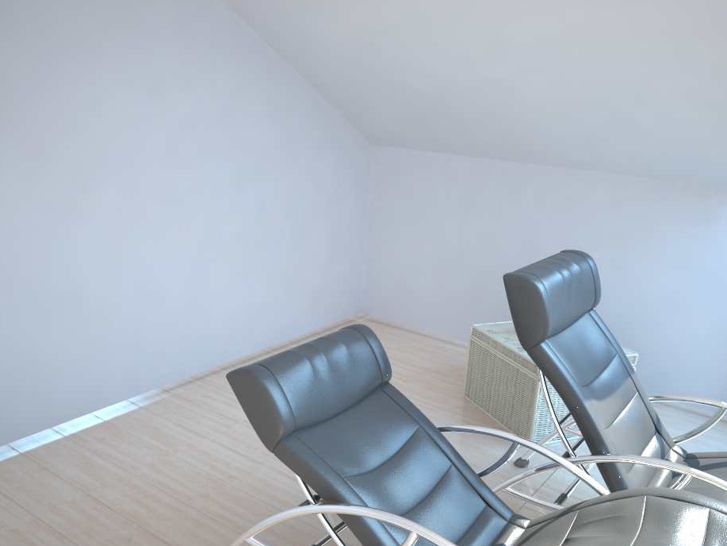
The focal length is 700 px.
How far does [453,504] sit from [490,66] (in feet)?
7.85

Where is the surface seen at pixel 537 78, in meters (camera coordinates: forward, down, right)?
(3.85, -1.06, 0.96)

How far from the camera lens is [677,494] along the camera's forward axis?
7.71ft

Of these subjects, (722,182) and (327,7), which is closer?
(327,7)

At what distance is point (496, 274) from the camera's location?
17.6 feet

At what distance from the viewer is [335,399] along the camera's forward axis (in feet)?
9.04

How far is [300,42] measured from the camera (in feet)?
14.5

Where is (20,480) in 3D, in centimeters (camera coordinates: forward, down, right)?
(343, 101, -167)

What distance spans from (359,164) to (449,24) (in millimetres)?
2189

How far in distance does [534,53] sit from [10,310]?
117 inches

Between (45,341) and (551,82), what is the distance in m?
3.06

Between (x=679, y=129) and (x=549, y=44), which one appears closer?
(x=549, y=44)

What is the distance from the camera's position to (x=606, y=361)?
327cm

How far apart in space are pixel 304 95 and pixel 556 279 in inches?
106

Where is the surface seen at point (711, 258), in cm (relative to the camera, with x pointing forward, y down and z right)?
(447, -9, 222)

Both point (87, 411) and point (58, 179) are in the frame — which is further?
point (87, 411)

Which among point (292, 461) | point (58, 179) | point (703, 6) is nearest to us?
point (292, 461)

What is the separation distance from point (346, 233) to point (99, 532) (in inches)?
127

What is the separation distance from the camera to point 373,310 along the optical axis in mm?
6116

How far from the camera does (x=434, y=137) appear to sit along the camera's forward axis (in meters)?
5.20

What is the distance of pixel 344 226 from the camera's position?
573 cm

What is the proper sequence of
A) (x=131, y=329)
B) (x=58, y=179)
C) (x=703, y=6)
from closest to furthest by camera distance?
(x=703, y=6) → (x=58, y=179) → (x=131, y=329)

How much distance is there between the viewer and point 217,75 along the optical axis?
434 centimetres
